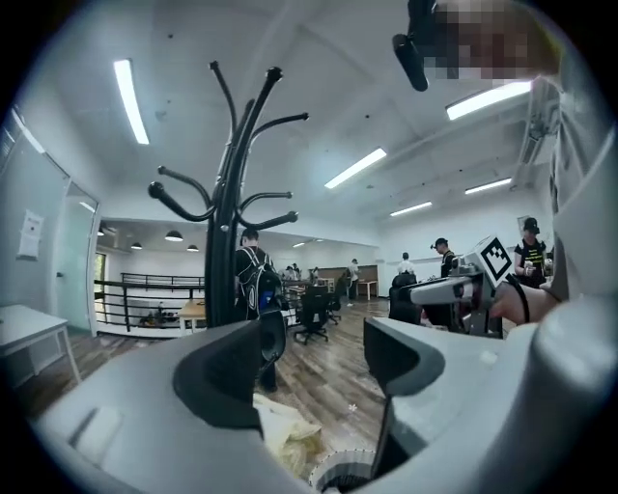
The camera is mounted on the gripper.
So how far away from us is point (356, 347) in this picture? around 1.96 m
I'd like the distance from the camera to point (316, 363). around 1.63 m
Do you think point (287, 176) or point (210, 262) is closer to the camera? point (210, 262)
Taking depth into account, what's the distance between point (210, 262) and point (287, 176)? around 3.57 m
Is point (190, 154) at a shallower depth than point (374, 157)? no
